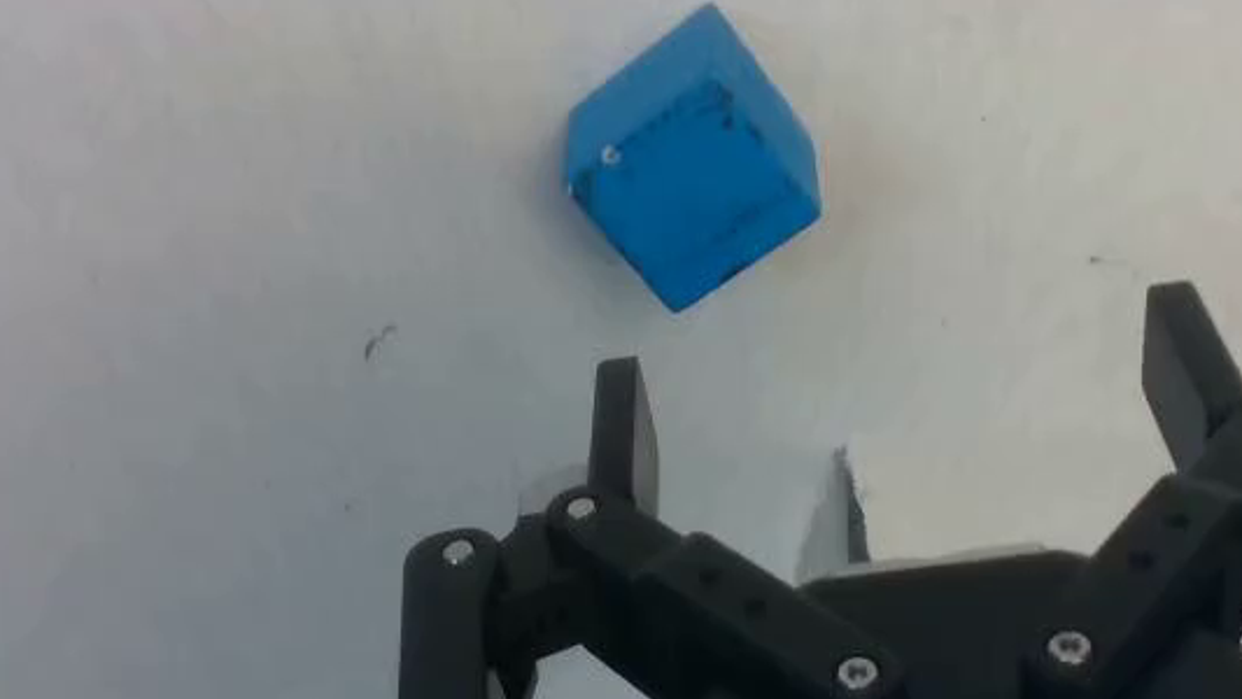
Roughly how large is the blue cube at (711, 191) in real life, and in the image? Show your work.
True span ≈ 6.6 cm
Edges: (620, 70), (762, 258)
Span in the image = √((762 − 620)² + (258 − 70)²) = 236 px
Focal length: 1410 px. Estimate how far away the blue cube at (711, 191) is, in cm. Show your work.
Depth = focal length × true span / span in the image = 1410 × 6.6 / 236 = 39.4 cm
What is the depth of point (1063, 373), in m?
0.46
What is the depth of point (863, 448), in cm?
48.1
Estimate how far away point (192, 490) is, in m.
0.49
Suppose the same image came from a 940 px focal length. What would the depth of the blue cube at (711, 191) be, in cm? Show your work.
Depth = focal length × true span / span in the image = 940 × 6.6 / 236 = 26.3 cm
